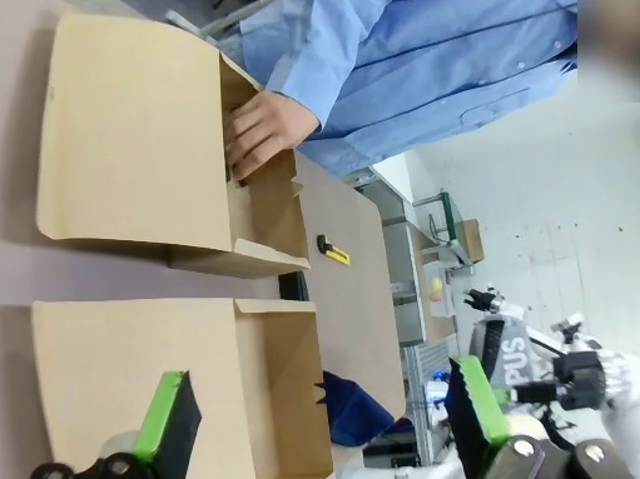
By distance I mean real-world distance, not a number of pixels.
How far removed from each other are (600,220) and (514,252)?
0.85m

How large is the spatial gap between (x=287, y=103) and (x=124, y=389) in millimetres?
378

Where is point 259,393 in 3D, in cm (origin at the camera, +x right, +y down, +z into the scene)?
(-8.0, 20.5, 57.8)

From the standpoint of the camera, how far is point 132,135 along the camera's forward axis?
0.37 m

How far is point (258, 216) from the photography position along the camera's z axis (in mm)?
639

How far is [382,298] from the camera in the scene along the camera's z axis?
1.15 meters

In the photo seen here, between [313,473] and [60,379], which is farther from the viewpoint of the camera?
[313,473]

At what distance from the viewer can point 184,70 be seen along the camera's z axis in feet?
1.42

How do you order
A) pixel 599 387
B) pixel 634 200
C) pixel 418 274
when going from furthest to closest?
pixel 634 200 → pixel 418 274 → pixel 599 387

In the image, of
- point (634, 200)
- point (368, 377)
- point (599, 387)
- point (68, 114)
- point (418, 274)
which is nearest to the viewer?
point (68, 114)

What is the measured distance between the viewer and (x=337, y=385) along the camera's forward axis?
70.7cm

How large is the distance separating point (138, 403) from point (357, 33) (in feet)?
1.72

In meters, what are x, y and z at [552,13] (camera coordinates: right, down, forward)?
(0.392, -0.383, 0.628)

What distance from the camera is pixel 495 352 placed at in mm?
591

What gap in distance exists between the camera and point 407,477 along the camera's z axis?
3.327 feet

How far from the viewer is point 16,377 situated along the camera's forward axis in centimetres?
28.0

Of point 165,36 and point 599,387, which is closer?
point 165,36

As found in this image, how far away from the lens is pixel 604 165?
3.47 meters

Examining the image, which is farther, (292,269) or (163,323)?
(292,269)

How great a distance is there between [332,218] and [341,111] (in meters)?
0.23

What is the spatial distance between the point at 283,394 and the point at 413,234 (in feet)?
5.34

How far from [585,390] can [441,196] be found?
1.64 m

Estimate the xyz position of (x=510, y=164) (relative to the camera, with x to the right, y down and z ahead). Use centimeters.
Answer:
(170.5, -67.9, 379.7)
